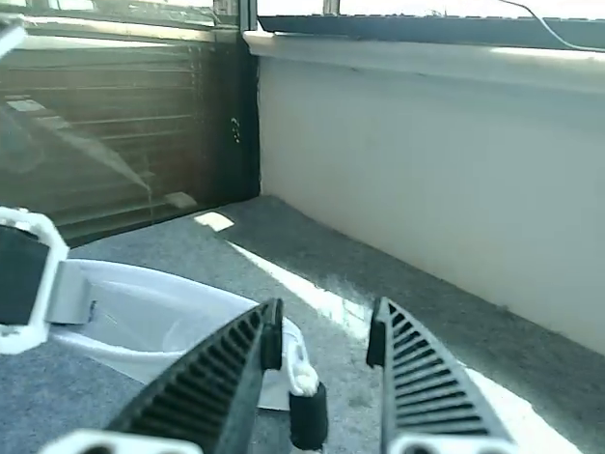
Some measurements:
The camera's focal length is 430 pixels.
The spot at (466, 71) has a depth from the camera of 41.5 centimeters.
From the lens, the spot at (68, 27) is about 56.5 centimeters away.
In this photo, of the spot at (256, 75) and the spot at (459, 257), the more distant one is the spot at (256, 75).
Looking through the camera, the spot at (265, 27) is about 60.7 centimeters away.
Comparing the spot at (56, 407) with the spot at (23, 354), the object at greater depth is the spot at (23, 354).
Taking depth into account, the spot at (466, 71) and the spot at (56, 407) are 46.8 centimeters apart.
